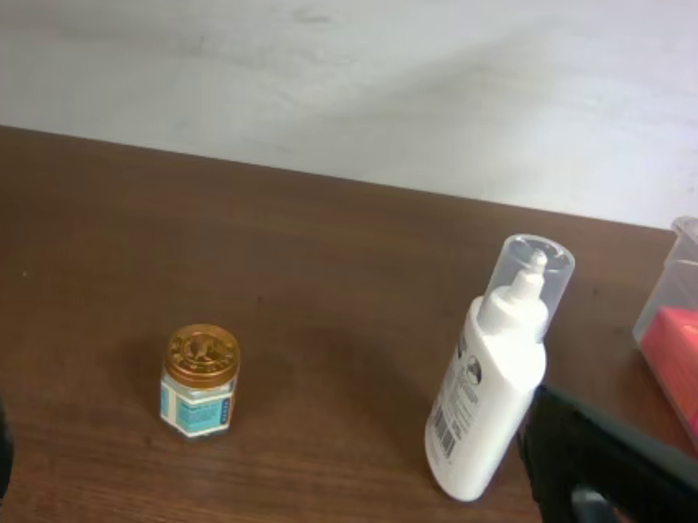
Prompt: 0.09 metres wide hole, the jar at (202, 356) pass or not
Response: Yes.

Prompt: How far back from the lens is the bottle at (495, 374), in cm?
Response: 23.1 centimetres.

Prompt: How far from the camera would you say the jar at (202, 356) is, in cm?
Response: 27.6 centimetres.

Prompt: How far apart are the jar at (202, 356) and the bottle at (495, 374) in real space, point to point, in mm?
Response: 140 millimetres.

